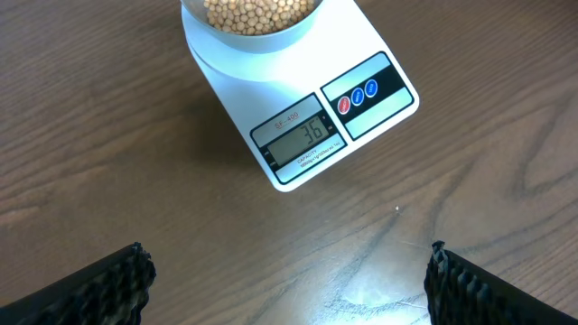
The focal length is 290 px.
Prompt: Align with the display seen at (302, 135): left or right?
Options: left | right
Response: right

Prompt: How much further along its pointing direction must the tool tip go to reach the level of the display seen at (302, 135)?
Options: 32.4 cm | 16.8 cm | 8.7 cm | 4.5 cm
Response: 16.8 cm

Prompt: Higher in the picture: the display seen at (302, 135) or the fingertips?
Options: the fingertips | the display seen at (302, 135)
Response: the display seen at (302, 135)

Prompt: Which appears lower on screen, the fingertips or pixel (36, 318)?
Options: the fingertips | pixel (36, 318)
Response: pixel (36, 318)

